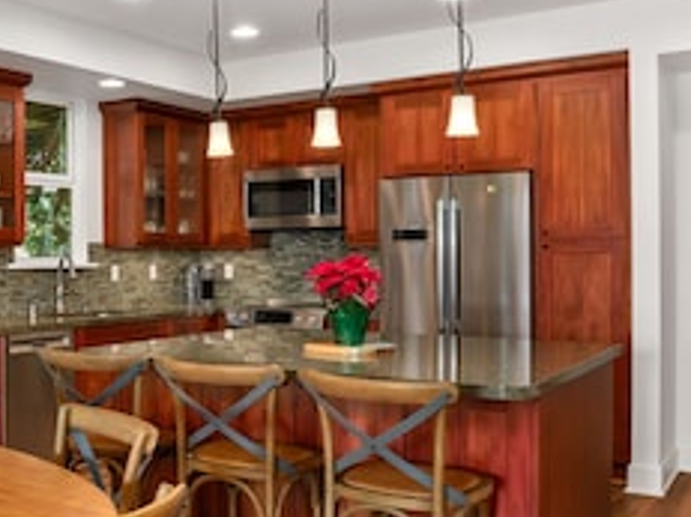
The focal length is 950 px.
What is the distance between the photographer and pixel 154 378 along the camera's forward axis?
3696mm

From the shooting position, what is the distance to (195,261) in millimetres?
7161

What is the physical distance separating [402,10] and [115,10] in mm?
1533

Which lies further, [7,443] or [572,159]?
[572,159]

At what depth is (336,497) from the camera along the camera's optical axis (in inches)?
118

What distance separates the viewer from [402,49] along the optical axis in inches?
231

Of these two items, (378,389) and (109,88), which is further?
(109,88)

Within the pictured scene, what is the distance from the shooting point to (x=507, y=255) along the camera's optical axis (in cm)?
559

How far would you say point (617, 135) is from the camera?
548cm

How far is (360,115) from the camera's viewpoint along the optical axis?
6404mm

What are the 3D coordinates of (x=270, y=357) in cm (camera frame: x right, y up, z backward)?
(-28, -35, -344)

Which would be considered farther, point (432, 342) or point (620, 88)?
point (620, 88)

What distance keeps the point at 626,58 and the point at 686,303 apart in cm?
151

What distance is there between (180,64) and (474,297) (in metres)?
2.33

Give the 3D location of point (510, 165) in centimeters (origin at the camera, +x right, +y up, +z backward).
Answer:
(86, 52, -568)

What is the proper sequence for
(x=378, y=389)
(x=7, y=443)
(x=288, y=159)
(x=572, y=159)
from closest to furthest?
(x=378, y=389), (x=7, y=443), (x=572, y=159), (x=288, y=159)

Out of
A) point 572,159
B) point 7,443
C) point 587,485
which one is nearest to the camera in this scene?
point 587,485

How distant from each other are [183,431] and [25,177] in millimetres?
2794

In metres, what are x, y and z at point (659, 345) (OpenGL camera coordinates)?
(1.55, -0.45, -5.47)

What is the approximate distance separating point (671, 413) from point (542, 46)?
2.18m

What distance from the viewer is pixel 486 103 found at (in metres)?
5.72

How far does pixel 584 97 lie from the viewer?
5536mm

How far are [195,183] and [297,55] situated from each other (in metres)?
1.27
